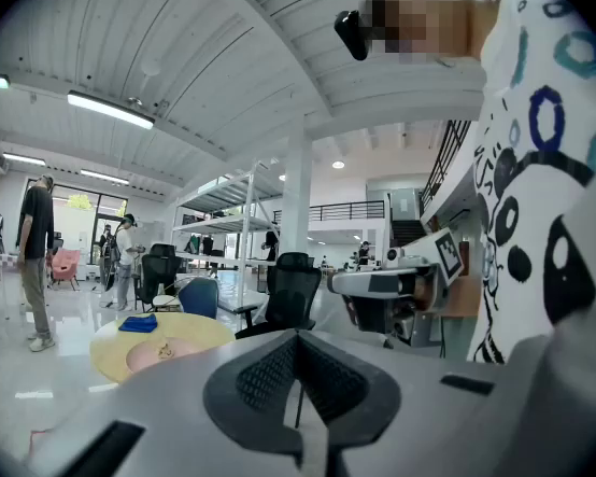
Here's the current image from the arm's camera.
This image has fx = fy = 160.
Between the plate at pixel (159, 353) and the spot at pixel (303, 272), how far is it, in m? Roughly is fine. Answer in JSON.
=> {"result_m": 1.2}
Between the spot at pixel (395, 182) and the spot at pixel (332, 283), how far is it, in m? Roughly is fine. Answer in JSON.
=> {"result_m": 6.8}
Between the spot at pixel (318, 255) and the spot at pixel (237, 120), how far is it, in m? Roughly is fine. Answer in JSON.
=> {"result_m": 5.7}
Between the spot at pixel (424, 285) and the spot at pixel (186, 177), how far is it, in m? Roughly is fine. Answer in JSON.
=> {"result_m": 4.8}
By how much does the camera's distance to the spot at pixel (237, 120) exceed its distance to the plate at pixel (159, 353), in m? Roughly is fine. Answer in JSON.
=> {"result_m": 1.6}
